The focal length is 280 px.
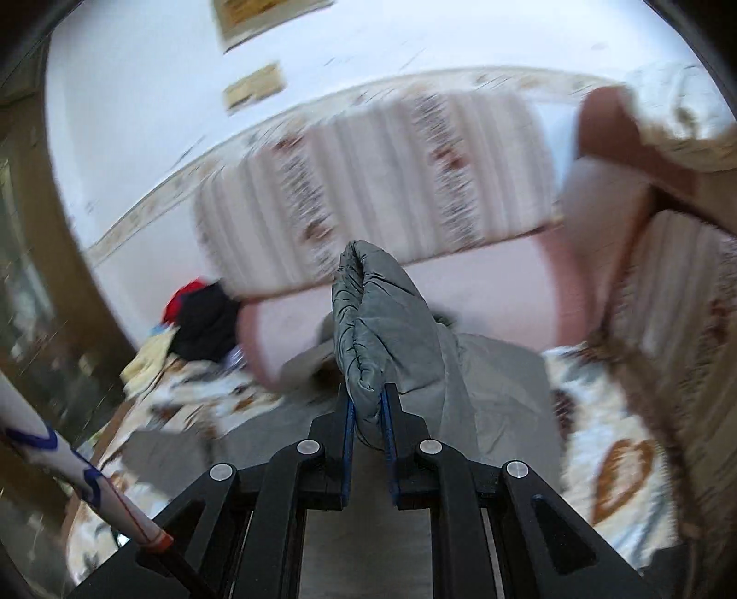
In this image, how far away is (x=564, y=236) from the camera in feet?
1.837

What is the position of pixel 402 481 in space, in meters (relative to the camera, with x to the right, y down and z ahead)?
(0.010, 0.044, 0.067)

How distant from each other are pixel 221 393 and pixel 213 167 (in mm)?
615

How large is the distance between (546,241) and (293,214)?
21.02 inches

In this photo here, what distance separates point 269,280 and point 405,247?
27.8 centimetres

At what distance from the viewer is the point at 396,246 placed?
520 mm

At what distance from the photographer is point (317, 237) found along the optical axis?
51.7cm

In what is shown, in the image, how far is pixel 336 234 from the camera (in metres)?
0.514

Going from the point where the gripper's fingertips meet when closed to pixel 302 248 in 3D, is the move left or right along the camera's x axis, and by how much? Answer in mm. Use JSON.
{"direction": "left", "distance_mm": 119}

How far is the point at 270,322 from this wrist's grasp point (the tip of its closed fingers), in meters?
0.485

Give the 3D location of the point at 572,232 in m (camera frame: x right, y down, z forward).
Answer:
(0.507, -0.208, 0.533)

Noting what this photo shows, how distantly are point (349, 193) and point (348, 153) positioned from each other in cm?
8.1

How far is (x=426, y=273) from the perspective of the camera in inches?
21.43

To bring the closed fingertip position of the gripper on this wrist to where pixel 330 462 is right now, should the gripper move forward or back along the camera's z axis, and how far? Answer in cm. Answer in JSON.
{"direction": "back", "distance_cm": 5.5}

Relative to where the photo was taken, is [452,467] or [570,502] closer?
[452,467]

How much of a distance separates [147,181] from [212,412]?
2.547 ft

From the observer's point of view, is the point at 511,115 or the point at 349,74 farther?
the point at 349,74

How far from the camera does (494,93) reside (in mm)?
460

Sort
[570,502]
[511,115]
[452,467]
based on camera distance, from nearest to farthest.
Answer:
1. [452,467]
2. [570,502]
3. [511,115]

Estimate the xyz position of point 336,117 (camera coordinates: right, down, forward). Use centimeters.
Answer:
(-5.4, -39.6, 45.9)

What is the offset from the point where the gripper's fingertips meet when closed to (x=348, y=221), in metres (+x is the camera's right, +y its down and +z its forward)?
(-0.030, -0.216, 0.377)

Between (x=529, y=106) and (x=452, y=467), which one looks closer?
(x=452, y=467)

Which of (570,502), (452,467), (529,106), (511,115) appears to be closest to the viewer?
(452,467)

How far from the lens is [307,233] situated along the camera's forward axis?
515mm

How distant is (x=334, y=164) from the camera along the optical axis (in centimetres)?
47.5

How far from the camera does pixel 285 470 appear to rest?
66mm

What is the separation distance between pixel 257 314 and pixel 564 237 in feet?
2.488
